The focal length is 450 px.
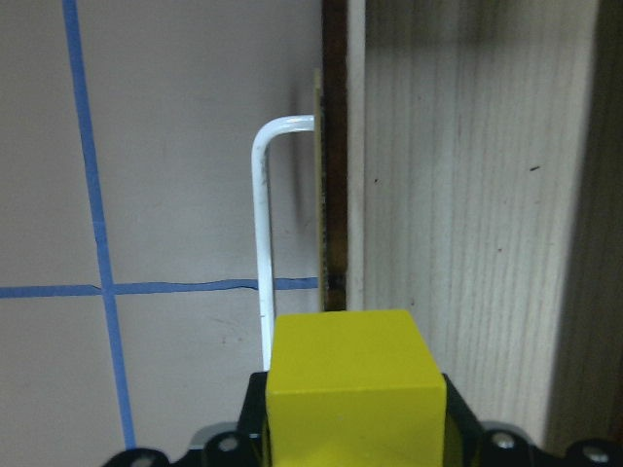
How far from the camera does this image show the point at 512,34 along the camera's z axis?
0.764 ft

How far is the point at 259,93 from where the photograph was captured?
1.162 feet

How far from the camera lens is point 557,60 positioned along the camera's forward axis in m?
0.236

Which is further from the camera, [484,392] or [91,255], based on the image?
[91,255]

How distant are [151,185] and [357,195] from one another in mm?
230

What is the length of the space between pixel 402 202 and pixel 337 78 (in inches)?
4.00

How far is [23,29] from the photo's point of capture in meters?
0.335

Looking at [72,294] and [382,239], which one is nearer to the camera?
[382,239]

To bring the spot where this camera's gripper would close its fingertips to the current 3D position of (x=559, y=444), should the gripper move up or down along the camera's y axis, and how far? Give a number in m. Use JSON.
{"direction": "down", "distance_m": 0.081}

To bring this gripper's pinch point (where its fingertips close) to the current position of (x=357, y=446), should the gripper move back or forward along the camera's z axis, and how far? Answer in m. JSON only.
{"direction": "back", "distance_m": 0.034}

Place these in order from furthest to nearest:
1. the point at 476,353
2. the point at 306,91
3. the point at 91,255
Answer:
the point at 91,255 > the point at 306,91 > the point at 476,353

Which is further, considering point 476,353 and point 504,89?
point 476,353

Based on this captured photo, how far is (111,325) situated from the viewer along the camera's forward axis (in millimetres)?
397

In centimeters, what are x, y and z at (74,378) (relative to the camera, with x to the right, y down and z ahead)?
(-21.8, 13.1, 40.9)

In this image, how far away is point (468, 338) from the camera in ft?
0.907

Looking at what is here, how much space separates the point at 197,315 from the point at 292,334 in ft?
0.874

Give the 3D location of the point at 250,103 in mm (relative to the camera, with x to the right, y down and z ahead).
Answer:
(-50, -104, 356)

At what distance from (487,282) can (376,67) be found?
0.139 m

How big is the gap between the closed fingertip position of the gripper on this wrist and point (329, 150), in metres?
0.092

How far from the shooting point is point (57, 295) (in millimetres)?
388

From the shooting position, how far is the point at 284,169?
14.56 inches

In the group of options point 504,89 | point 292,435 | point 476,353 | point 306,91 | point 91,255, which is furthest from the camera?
point 91,255

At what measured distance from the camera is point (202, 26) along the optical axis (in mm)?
340

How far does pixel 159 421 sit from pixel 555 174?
1.280 feet

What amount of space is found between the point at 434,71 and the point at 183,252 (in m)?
0.249

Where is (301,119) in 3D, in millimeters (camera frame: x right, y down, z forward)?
(-6, -54, 211)

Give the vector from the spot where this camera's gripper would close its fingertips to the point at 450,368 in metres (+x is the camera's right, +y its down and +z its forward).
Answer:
(0.072, 0.025, 0.121)
